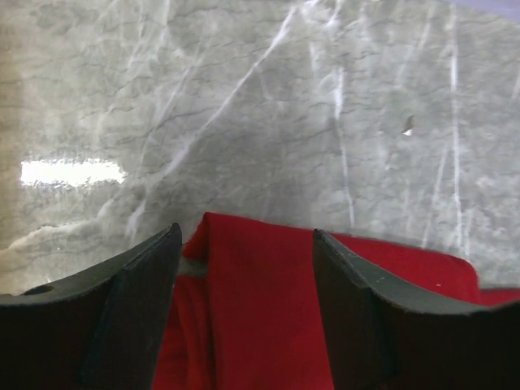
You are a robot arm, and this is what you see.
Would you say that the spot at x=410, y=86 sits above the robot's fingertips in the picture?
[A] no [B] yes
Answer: B
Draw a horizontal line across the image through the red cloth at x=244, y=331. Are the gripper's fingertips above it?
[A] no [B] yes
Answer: B
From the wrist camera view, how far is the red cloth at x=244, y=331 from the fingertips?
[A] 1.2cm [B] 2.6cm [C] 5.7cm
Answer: C
